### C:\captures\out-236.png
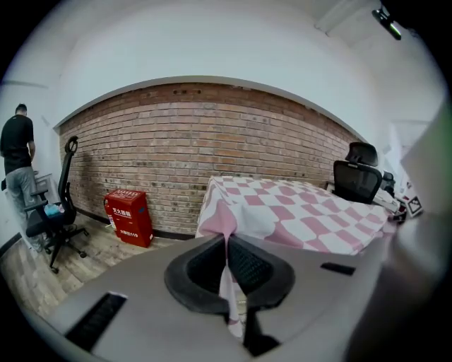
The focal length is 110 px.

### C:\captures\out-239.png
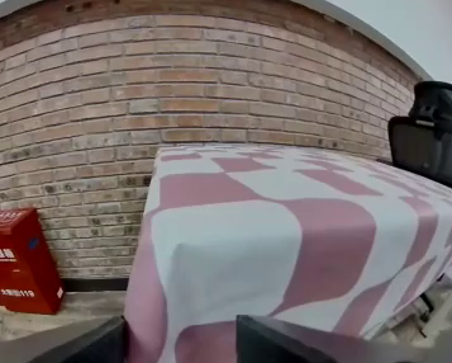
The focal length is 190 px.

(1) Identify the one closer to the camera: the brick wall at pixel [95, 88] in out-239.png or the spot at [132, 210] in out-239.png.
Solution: The brick wall at pixel [95, 88] in out-239.png.
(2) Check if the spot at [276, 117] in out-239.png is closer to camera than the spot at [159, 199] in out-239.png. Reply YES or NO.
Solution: NO.
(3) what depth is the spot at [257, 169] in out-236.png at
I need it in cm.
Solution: Roughly 89.3 cm.
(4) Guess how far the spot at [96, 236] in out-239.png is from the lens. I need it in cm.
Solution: Roughly 75.1 cm.
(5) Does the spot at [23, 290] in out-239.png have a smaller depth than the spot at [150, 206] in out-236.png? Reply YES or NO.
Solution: YES.
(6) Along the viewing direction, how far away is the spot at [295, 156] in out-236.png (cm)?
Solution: Roughly 89.0 cm.
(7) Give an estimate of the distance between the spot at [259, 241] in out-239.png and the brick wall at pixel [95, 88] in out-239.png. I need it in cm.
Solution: Roughly 85.4 cm.
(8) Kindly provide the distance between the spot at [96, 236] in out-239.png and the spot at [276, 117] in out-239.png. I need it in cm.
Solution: Roughly 101.5 cm.
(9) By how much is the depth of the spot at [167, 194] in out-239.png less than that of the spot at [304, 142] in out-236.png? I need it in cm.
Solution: 73.6 cm.
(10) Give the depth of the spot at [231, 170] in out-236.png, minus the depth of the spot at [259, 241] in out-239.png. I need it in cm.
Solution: 78.6 cm.
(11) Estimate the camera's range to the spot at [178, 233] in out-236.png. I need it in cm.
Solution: Roughly 100.3 cm.
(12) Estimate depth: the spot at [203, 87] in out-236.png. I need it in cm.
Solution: Roughly 67.5 cm.
